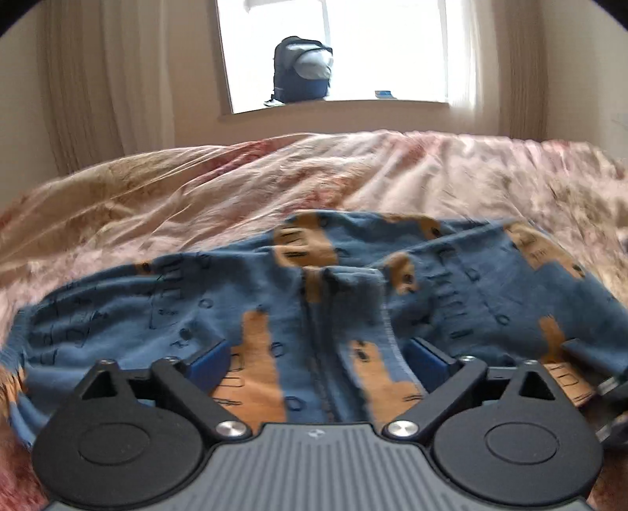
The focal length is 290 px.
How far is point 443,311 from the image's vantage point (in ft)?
0.520

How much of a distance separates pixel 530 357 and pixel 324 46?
179.2 cm

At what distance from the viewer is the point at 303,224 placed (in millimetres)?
242

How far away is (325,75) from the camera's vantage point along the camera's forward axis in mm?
1465

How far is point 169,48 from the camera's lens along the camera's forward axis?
3.991ft

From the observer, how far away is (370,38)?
1770 millimetres

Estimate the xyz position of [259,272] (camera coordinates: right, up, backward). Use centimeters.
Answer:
(-3.8, -1.1, -20.0)

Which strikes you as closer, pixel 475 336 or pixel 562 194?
pixel 475 336

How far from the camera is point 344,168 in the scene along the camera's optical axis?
1.123ft

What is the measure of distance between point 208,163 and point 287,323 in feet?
1.062

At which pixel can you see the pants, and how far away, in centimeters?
(165,315), 17.9 centimeters

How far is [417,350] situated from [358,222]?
129 mm

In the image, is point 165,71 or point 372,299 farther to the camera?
point 165,71

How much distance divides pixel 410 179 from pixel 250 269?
0.215 m

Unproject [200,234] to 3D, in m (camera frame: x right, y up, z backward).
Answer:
(-0.112, 0.021, -0.274)

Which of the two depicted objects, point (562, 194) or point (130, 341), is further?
point (562, 194)

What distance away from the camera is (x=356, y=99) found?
4.735 feet

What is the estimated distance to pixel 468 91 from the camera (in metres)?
1.253
